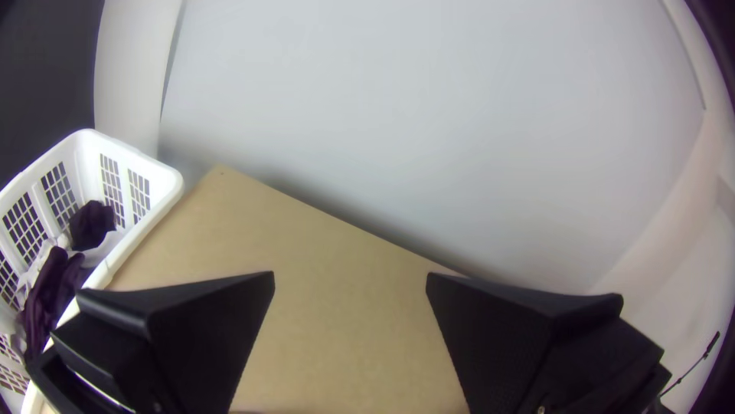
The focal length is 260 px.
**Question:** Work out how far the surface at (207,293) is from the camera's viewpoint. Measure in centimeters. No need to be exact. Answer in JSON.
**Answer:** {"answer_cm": 6}

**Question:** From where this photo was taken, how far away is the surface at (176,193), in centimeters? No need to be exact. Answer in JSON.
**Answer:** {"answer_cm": 38}

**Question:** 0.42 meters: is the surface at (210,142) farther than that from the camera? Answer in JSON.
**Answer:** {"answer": true}

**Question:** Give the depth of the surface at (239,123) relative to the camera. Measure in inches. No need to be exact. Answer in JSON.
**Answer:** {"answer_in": 27}

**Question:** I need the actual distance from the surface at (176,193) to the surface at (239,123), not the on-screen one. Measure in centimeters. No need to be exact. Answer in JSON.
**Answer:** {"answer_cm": 37}

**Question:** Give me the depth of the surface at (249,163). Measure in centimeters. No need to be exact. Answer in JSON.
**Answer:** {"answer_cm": 74}

